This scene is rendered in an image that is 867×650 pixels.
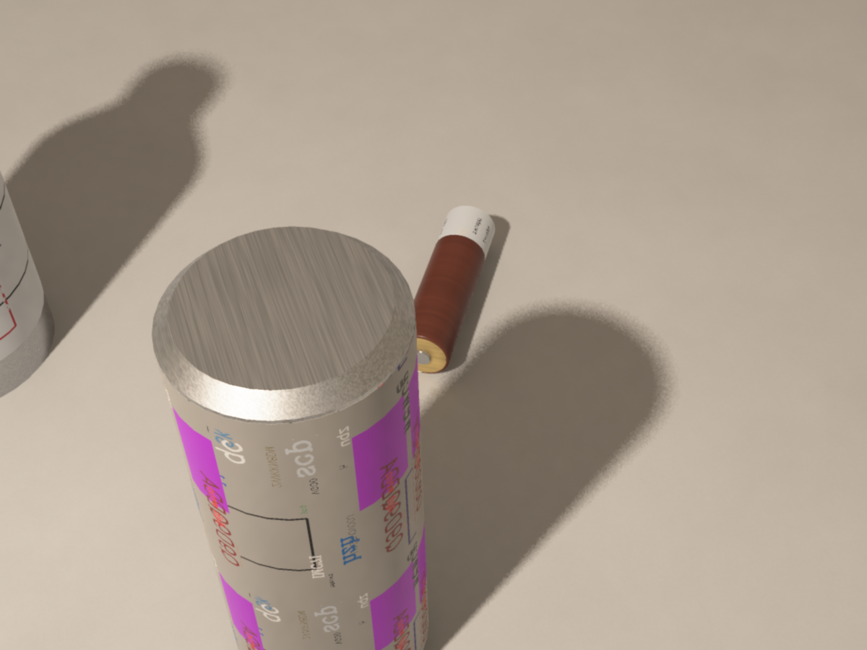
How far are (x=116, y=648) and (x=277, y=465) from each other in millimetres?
132

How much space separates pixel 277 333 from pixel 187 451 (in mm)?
36

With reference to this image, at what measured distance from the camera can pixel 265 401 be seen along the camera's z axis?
22.8 centimetres

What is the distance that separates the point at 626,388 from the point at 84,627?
0.18 meters

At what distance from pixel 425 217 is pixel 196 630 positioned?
0.598ft

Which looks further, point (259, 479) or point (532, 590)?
point (532, 590)

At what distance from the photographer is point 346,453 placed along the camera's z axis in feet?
0.79

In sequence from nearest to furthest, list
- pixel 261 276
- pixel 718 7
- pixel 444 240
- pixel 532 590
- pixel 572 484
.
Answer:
pixel 261 276 → pixel 532 590 → pixel 572 484 → pixel 444 240 → pixel 718 7

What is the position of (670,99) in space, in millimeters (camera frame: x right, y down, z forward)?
(98, -93, 503)

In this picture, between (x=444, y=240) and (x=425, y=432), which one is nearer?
(x=425, y=432)

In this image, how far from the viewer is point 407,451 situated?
10.27 inches

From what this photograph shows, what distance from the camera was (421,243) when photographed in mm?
447

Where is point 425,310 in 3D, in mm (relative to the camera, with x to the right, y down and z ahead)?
(-2, -5, 400)

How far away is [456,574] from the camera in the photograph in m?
0.35

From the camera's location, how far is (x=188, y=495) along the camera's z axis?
374mm

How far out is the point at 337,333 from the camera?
23.7 centimetres

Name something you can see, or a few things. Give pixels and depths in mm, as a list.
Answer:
- can (302, 436): 232 mm

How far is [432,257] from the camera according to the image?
42.1cm
